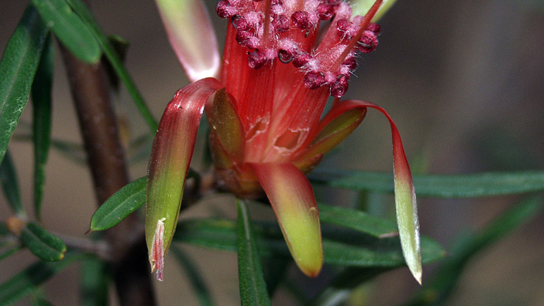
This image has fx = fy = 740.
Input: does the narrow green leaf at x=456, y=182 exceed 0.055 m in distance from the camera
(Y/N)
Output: Y
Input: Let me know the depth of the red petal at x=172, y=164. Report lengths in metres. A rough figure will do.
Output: about 0.07 m
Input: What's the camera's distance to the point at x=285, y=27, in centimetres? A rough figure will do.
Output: about 8 cm
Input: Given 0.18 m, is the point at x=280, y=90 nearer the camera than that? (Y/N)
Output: Y
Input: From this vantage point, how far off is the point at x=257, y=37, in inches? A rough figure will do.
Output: about 3 in
